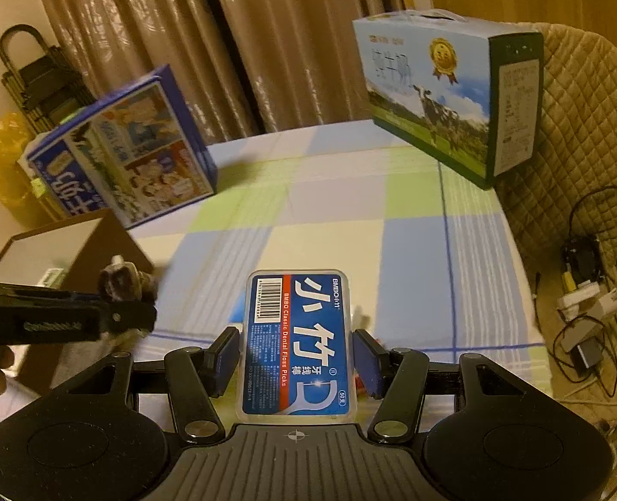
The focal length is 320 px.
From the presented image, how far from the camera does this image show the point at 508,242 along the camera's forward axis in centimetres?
31.6

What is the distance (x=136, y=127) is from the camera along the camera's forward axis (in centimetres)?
40.7

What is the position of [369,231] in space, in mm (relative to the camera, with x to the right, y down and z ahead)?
(73, -23, 383)

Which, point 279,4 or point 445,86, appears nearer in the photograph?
point 445,86

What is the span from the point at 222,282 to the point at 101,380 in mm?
318

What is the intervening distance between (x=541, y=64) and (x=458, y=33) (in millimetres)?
129

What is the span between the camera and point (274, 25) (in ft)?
3.895

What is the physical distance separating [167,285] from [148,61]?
1594 millimetres

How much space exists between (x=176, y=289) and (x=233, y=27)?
1336mm

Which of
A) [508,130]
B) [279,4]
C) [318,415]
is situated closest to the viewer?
[318,415]

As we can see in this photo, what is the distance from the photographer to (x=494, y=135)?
32.3 cm

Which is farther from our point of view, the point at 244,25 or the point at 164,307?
the point at 244,25

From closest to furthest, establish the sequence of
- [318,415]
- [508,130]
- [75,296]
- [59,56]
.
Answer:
[318,415] < [75,296] < [508,130] < [59,56]

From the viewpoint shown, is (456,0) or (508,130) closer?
(508,130)

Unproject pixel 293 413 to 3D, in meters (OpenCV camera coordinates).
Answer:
(-0.006, 0.063, 0.115)

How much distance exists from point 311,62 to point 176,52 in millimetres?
699

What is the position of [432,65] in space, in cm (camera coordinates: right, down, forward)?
(15.8, -23.5, 34.0)

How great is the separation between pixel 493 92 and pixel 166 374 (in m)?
0.378

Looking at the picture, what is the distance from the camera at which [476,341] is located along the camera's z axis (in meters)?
0.256

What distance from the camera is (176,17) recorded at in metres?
1.133

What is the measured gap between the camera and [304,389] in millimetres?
121

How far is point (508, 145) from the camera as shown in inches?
13.46

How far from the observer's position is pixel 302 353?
5.13 inches
